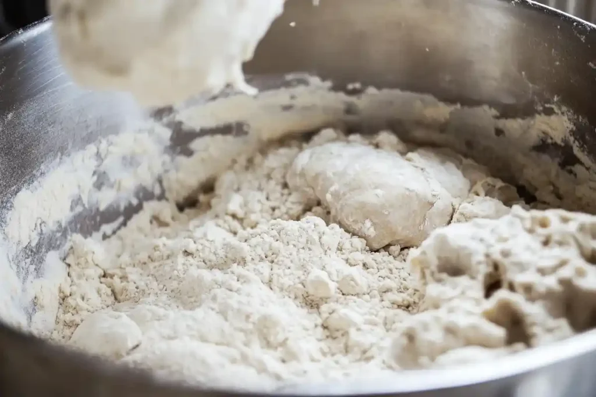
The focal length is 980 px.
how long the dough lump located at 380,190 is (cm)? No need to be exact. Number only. 8
